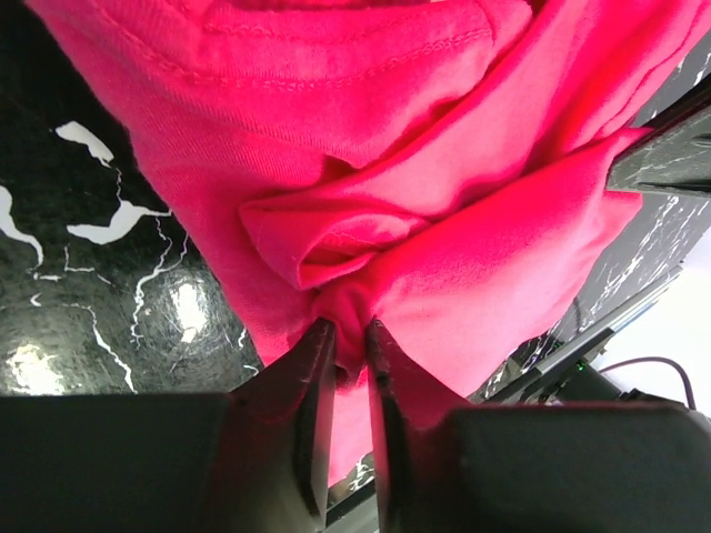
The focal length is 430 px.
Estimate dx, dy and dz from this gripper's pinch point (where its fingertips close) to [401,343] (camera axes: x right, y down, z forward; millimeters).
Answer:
(19, 8, 15)

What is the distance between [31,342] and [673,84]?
12.51 inches

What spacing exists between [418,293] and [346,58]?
0.264 ft

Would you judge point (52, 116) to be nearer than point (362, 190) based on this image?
Yes

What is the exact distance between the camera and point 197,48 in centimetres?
6.8

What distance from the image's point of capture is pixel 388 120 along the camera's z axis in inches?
3.78

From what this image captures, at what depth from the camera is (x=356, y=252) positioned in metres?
0.13

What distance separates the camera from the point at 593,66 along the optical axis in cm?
15.3

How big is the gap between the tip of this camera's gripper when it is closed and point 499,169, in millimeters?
80

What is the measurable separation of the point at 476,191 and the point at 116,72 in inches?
4.88

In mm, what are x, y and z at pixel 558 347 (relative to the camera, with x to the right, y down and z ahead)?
(226, 86, 484)

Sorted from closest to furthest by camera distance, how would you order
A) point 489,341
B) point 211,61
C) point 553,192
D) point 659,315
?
point 211,61 → point 553,192 → point 489,341 → point 659,315

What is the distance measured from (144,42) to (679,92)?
0.30 meters

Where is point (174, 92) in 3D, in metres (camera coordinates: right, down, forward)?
(-0.030, -0.029, 0.070)

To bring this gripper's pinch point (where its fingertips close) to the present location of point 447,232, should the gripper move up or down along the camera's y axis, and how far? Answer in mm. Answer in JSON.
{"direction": "up", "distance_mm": 32}

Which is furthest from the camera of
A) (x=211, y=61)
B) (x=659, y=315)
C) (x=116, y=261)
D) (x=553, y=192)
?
(x=659, y=315)

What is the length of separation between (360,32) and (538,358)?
1.450ft

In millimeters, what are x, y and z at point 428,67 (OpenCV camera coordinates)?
(16, -46, 98)

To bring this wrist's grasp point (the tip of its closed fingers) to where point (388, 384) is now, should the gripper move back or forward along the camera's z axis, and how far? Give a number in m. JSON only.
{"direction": "back", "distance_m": 0.062}

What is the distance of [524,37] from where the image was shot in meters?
0.12

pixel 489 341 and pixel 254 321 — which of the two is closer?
pixel 254 321

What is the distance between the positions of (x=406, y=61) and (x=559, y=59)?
0.08 m

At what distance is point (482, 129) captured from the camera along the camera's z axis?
129mm

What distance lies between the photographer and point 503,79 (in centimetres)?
11.7

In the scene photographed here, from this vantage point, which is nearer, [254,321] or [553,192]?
[254,321]

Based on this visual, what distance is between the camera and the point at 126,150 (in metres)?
0.09

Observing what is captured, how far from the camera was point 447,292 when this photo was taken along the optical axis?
0.506 feet
